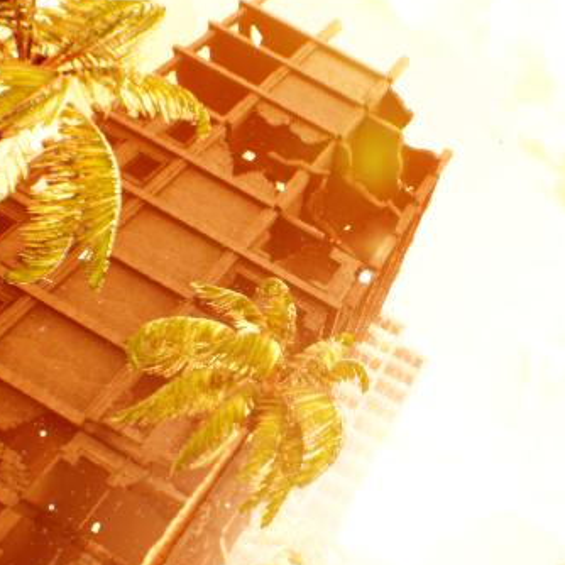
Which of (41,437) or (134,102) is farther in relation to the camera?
(41,437)

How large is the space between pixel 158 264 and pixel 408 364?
55.9 m

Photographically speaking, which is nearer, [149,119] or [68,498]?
[68,498]

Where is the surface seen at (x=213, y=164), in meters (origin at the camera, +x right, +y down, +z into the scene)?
(-3.10, -5.79, 28.14)

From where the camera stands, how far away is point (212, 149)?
28755 millimetres

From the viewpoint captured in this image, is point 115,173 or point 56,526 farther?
point 56,526

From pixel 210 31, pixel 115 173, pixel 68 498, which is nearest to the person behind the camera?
pixel 115 173

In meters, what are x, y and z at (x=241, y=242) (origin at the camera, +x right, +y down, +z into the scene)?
(-1.65, -1.78, 25.47)

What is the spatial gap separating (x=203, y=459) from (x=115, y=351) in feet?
24.2

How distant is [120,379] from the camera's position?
71.5ft

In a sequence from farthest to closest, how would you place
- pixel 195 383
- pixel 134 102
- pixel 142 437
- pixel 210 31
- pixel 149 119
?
pixel 210 31, pixel 149 119, pixel 142 437, pixel 195 383, pixel 134 102

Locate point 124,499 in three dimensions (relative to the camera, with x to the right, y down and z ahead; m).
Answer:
(-7.70, 11.09, 29.12)

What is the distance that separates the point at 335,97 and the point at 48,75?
82.8 feet

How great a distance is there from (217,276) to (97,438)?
789 cm

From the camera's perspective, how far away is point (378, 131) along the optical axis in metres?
31.5

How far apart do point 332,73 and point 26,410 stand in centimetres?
2383

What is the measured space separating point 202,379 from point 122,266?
38.0 ft

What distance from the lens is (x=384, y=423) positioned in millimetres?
69300

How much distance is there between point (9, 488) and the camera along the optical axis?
1995cm

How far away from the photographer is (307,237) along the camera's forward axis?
26.8 meters

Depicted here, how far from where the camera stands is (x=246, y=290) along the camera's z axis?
89.8 feet

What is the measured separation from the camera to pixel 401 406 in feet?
232

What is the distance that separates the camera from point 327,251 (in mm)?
32089
